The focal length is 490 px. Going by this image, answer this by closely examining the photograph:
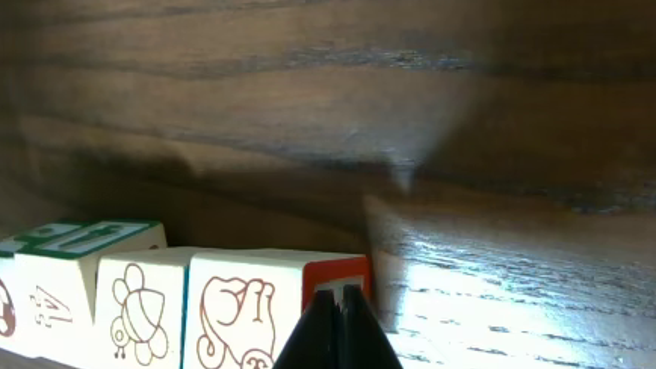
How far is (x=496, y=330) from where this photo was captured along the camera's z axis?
0.113 meters

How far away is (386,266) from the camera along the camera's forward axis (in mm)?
121

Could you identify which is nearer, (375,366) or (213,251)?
(375,366)

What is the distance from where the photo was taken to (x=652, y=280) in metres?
0.096

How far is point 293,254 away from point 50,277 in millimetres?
64

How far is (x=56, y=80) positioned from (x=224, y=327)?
0.105 m

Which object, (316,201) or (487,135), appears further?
(316,201)

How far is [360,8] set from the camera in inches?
4.20

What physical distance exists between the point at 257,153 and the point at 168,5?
1.85 inches

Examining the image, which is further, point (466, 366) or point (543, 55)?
point (466, 366)

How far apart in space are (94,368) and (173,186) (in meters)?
0.051

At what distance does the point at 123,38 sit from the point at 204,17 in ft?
0.100

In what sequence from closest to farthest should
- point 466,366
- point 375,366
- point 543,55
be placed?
point 375,366 → point 543,55 → point 466,366

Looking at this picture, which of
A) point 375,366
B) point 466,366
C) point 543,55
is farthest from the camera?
point 466,366

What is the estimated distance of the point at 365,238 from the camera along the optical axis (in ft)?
0.398

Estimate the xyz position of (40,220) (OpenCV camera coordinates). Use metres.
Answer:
(-0.104, 0.013, 0.177)

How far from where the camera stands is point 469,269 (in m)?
0.112

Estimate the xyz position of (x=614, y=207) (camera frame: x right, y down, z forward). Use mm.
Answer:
(56, 4, 96)

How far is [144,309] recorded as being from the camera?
112 millimetres

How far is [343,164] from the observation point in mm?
119

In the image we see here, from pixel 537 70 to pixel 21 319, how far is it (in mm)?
143

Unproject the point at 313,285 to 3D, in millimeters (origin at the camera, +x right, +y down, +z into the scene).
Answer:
(-3, 20, 99)

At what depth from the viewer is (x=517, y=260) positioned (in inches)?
4.20
